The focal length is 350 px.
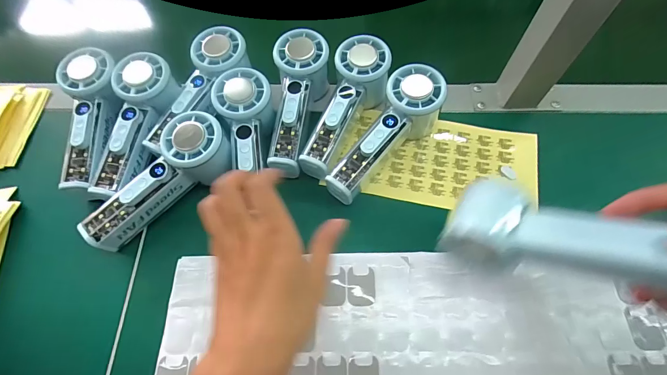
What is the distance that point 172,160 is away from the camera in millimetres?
319

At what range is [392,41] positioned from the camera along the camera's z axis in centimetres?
72.9

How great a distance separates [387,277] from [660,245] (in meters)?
0.190

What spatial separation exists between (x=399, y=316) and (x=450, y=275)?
6.1 cm

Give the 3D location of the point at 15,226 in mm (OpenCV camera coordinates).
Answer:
(-324, 40, 357)

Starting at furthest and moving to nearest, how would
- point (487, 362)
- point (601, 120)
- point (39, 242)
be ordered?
1. point (601, 120)
2. point (39, 242)
3. point (487, 362)

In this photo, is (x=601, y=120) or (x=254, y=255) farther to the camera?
(x=601, y=120)

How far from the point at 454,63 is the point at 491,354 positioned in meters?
0.549

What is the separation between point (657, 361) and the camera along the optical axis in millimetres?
286

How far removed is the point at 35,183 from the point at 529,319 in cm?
51.2

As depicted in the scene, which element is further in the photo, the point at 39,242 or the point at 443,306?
the point at 39,242

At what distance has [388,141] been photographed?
0.338 m

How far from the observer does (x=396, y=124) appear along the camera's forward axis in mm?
341

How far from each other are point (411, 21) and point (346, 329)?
0.611m

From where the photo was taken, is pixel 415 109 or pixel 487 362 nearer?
pixel 487 362

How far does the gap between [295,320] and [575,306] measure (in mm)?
248

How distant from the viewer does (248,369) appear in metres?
0.210

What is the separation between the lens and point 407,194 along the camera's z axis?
0.359 meters

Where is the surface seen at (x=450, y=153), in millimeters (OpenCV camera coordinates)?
(127, -36, 378)

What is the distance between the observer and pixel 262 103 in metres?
0.343

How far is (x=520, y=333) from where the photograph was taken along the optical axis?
29.9 cm

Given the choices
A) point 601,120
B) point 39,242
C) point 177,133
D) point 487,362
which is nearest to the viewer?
point 487,362

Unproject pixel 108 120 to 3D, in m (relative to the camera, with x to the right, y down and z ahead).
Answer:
(-0.237, -0.070, 0.369)
